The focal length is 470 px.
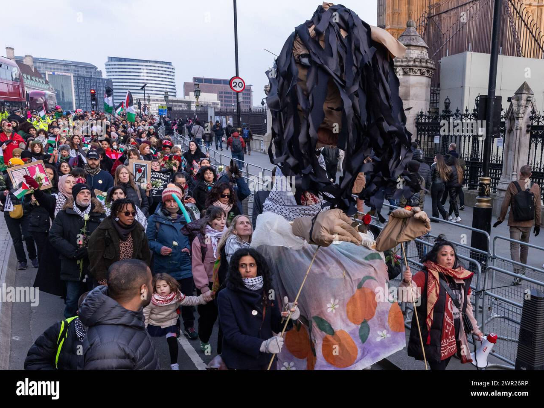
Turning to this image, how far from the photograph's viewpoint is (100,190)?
7.02 metres

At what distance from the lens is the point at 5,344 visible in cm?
523

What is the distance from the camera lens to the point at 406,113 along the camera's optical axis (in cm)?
1758

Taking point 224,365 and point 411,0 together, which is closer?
point 224,365

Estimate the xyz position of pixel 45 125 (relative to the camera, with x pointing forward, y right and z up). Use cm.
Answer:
(1950, -938, 326)

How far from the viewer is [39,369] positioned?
9.18 ft

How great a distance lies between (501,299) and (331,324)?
8.14 feet

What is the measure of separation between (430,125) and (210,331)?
40.6 feet

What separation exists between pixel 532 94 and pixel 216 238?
10074 millimetres

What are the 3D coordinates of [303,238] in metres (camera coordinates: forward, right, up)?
(3.41, 0.23, -0.25)

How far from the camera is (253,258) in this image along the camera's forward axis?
3598 millimetres

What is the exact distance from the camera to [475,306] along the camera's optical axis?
5.25 m

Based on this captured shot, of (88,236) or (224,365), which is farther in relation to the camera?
(88,236)

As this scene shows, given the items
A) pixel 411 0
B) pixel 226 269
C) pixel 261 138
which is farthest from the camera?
pixel 261 138

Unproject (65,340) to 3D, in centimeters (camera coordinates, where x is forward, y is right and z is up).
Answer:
(285, -125, -83)

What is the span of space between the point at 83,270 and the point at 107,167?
5.57m

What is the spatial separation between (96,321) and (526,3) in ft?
103

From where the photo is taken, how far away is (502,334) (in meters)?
5.10

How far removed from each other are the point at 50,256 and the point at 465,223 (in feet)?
32.1

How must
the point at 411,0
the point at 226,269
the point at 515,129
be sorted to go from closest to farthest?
1. the point at 226,269
2. the point at 515,129
3. the point at 411,0

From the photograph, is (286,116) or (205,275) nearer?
(286,116)
